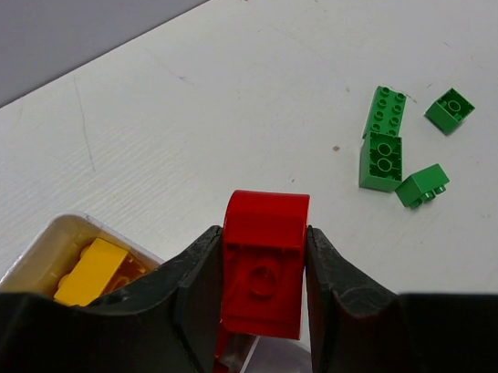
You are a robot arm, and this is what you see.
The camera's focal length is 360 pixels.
Which sideways nudge to the red lego at x=264, y=233 is the risky one with the small green brick at x=420, y=188 nearby, right or left from the camera's view? Answer in JSON.
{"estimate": "right"}
Does moving the red lego at x=264, y=233 leftward, as the camera sees it, eat into the gap between it and the small green brick at x=420, y=188? Answer in JSON.
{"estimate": "no"}
Of the red lego at x=264, y=233 and the small green brick at x=420, y=188, is the red lego at x=264, y=233 the one that isn't nearer the camera? Answer in JSON.
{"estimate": "no"}
Dragging both straight at the camera, does the small green brick at x=420, y=188 reach it after the red lego at x=264, y=233? Answer in JSON.
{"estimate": "yes"}
